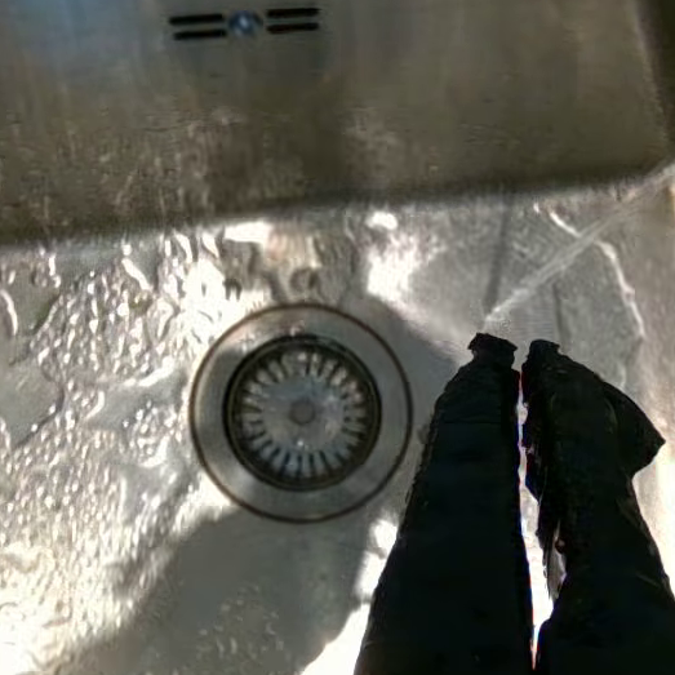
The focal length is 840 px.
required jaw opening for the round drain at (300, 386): 11 cm
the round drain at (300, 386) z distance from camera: 44 cm
